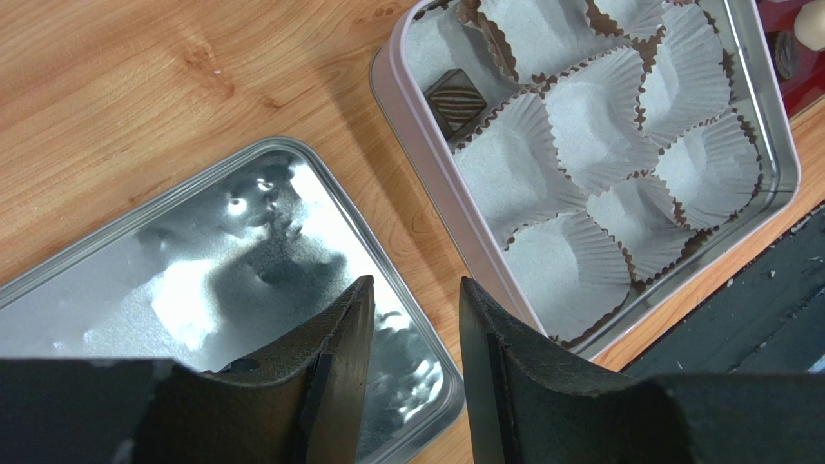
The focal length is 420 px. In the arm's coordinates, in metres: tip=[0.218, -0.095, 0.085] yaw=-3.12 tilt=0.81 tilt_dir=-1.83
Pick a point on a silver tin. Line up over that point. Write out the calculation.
Silver tin: at (196, 279)
Spot straight below the gripper: (377, 257)
Error right in the image ≈ -0.087 m
Error up in the image ≈ -0.007 m
Image right, in the arm's axes = (cos(yaw), sin(yaw)) = (cos(-3.12), sin(-3.12)) = (-1.000, -0.022)
Image up, in the arm's axes = (-sin(yaw), cos(yaw)) = (0.022, -1.000)
Move = error right × image right + error up × image up = -0.087 × (-1.000, -0.022) + (-0.007) × (0.022, -1.000) = (0.087, 0.009) m
Target = tip + move = (0.218, -0.095) + (0.087, 0.009) = (0.305, -0.086) m
Length of the move = √(0.087² + 0.009²) = 0.087 m
Lined up to begin with (within 0.02 m)? 0.087 ≥ 0.02, so no
